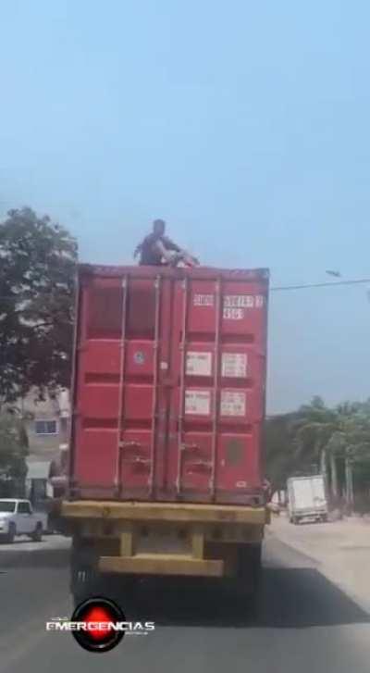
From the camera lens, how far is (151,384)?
1396 centimetres

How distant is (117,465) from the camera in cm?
1387

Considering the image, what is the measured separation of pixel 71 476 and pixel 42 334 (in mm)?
13082

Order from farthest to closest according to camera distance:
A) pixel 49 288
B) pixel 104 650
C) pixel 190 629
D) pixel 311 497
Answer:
pixel 311 497
pixel 49 288
pixel 190 629
pixel 104 650

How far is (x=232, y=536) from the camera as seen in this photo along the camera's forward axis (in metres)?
13.5

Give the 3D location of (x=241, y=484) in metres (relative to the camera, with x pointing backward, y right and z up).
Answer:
(-13.76, 0.63, -1.63)

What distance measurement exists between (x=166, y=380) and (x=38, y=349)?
12.8 meters

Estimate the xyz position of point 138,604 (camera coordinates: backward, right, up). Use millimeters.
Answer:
(-14727, -552, -3168)

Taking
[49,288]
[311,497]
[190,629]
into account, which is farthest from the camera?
[311,497]

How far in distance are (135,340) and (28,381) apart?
45.2ft

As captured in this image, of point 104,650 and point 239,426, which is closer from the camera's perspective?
point 104,650

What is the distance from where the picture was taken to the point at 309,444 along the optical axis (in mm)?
72938

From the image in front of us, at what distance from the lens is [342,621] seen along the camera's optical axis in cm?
1417

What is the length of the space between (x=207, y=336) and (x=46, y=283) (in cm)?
1290

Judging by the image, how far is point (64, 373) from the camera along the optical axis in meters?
26.9

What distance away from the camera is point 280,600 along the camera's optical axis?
54.1ft

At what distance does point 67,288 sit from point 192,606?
12773 millimetres

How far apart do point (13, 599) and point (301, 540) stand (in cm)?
2483

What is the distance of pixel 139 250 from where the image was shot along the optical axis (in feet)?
51.4

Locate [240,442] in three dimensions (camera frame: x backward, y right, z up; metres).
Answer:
(-13.88, 0.61, -1.18)

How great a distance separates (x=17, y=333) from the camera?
2650 centimetres

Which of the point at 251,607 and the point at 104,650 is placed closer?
the point at 104,650

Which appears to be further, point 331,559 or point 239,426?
point 331,559
